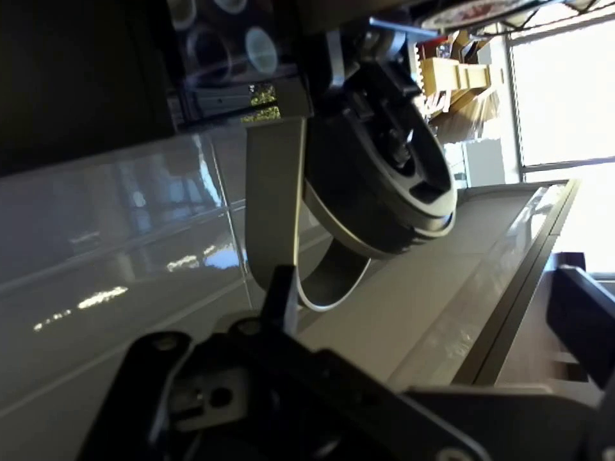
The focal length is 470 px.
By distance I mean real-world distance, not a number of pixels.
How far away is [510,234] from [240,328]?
3.109ft

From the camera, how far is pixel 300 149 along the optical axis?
8.51 inches

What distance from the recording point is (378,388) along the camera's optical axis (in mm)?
87

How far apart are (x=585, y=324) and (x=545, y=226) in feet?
3.002

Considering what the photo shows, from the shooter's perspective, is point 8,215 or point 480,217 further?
point 480,217

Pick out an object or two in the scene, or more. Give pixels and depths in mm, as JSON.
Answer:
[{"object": "raised lid", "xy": [381, 186], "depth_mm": 223}]

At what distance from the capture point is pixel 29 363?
0.437m

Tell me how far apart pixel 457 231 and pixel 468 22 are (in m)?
0.915

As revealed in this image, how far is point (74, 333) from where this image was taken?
1.552ft

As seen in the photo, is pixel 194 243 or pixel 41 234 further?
pixel 194 243

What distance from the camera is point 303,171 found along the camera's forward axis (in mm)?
224

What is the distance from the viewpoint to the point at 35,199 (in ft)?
1.438

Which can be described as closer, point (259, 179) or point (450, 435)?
point (450, 435)

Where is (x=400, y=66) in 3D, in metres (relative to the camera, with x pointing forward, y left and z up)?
(0.251, -0.050, 0.089)

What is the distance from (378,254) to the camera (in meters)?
0.248

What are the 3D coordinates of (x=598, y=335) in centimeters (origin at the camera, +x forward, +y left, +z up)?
(12.6, -8.1, -2.9)

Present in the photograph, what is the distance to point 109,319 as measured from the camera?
19.93 inches

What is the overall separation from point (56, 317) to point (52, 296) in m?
0.022
